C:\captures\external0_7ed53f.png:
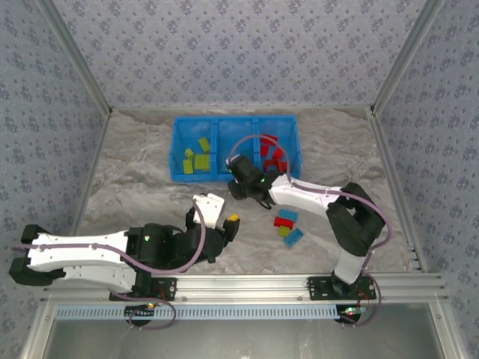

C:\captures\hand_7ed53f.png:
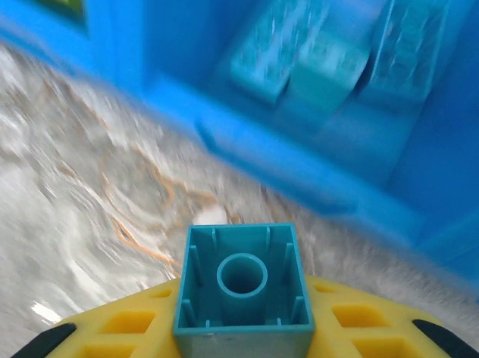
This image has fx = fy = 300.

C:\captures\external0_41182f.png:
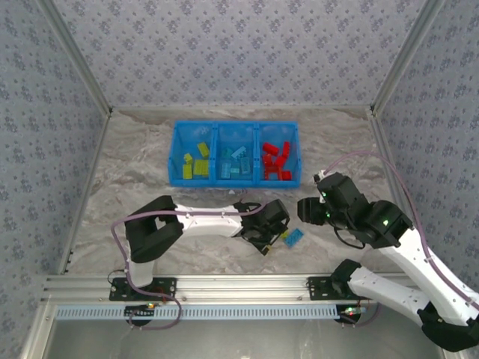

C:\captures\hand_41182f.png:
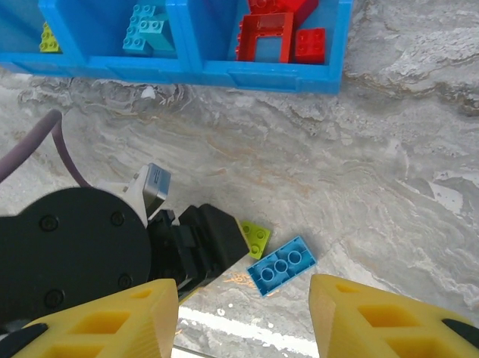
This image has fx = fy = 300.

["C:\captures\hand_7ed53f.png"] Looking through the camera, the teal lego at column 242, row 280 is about 9 centimetres away.
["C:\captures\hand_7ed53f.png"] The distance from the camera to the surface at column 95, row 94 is 19 centimetres.
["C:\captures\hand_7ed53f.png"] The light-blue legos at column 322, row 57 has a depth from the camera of 15 centimetres.
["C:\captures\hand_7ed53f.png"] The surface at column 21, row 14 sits 13 centimetres from the camera.
